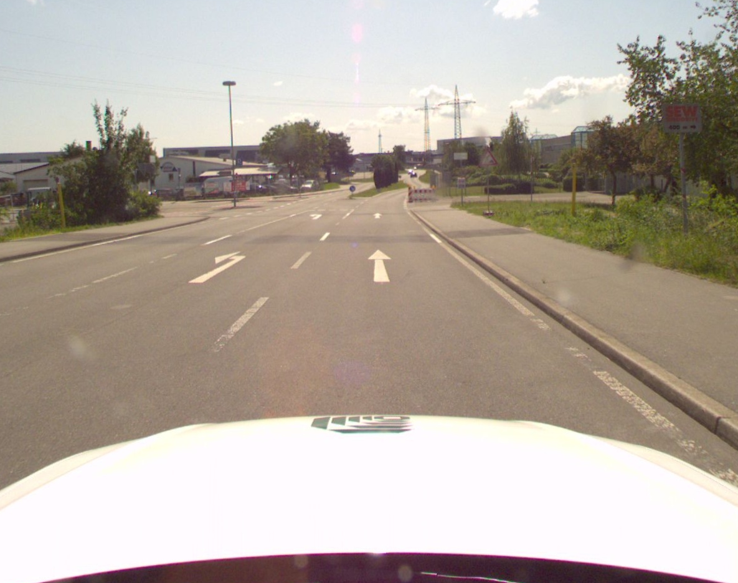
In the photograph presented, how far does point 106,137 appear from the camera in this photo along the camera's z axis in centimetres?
2616

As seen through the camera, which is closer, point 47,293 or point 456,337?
point 456,337

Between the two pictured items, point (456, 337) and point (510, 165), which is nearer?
point (456, 337)

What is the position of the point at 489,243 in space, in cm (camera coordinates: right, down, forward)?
(290, -121, 1478)

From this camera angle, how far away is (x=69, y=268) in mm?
12347

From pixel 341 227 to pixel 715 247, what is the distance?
15.7m

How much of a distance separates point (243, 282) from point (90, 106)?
2028cm

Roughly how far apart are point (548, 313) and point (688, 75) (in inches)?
449

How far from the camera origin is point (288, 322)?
7.03 meters

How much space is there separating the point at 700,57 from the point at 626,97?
2.14 m

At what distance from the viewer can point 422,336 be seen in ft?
20.9

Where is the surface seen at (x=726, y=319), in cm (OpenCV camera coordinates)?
(354, 24, 623)

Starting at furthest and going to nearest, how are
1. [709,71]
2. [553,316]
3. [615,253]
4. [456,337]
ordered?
[709,71]
[615,253]
[553,316]
[456,337]

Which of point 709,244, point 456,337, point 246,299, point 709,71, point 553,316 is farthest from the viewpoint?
point 709,71

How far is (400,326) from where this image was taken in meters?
6.88

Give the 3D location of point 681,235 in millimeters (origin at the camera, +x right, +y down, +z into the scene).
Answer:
(5166, -955, 10148)

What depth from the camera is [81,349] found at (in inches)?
233

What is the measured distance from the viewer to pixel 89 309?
310 inches

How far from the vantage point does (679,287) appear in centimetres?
803

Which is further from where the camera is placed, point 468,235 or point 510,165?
point 510,165

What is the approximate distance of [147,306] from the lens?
8039 millimetres

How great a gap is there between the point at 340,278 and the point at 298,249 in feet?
16.5

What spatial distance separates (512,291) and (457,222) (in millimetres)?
14444
